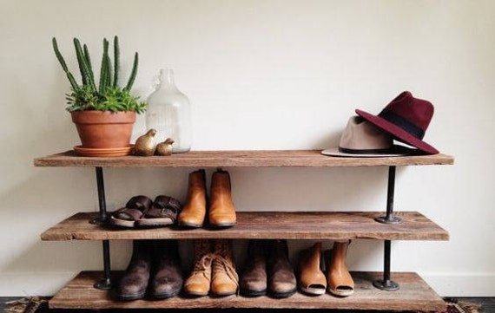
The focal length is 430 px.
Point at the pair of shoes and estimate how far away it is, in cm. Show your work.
Position in the image: (147, 212)
Edges: (110, 218), (181, 207)
Apparent size = √((181 − 110)² + (218 − 207)²) = 72 px
Real size ≈ 25.5 cm
Depth = focal length × real size ÷ apparent size = 430 × 25.5 ÷ 72 = 152.3 cm
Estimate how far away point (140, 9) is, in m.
1.647
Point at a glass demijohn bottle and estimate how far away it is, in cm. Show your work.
Position in the image: (169, 113)
Edges: (160, 69), (179, 153)
Apparent size = √((179 − 160)² + (153 − 69)²) = 86 px
Real size ≈ 32.8 cm
Depth = focal length × real size ÷ apparent size = 430 × 32.8 ÷ 86 = 164.0 cm
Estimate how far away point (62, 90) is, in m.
1.684
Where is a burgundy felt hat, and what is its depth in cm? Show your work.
Position in the image: (405, 120)
Edges: (356, 109), (438, 151)
Apparent size = √((438 − 356)² + (151 − 109)²) = 92 px
Real size ≈ 31.0 cm
Depth = focal length × real size ÷ apparent size = 430 × 31.0 ÷ 92 = 144.9 cm
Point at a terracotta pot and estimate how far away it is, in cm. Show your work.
Position in the image: (104, 128)
Edges: (75, 126), (131, 129)
Apparent size = √((131 − 75)² + (129 − 126)²) = 56 px
Real size ≈ 18.9 cm
Depth = focal length × real size ÷ apparent size = 430 × 18.9 ÷ 56 = 145.1 cm
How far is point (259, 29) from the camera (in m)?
1.640
